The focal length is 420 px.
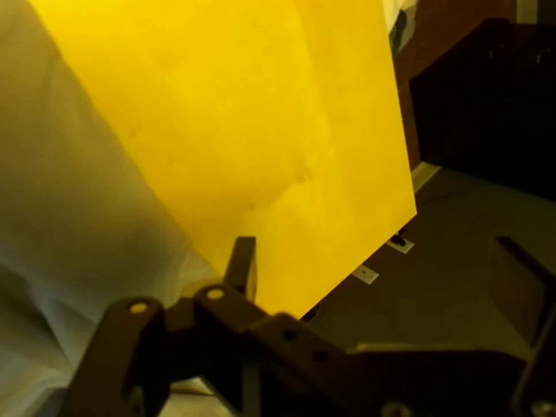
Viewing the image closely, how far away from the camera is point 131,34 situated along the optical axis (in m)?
0.211

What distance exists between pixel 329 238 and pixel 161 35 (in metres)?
0.211

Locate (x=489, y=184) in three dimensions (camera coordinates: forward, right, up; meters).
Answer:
(2.338, 1.177, 0.134)

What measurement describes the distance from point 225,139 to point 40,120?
0.103m

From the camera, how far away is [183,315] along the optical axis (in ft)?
0.376

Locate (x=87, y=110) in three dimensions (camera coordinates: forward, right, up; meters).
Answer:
(0.207, -0.091, 0.047)

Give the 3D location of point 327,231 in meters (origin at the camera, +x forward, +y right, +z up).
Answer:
(0.359, 0.042, -0.019)

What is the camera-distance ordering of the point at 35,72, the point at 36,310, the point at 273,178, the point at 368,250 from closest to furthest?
the point at 35,72 < the point at 36,310 < the point at 273,178 < the point at 368,250

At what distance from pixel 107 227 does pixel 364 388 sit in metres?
0.188

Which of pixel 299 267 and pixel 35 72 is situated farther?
pixel 299 267

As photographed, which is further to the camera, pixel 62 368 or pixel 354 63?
pixel 354 63

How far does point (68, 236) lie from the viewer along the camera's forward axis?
0.216 metres

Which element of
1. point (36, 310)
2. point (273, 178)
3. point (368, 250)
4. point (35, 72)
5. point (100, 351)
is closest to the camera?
point (100, 351)

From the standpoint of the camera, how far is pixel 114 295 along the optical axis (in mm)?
243

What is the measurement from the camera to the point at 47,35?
0.610 ft

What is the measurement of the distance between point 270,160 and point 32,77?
0.149 m

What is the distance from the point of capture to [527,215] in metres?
2.138

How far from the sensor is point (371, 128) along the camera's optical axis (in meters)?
0.345

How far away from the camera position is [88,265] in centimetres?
22.8

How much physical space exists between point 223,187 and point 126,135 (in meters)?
0.071

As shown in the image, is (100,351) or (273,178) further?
(273,178)

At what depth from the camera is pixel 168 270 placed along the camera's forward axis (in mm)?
259

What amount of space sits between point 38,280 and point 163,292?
0.224ft
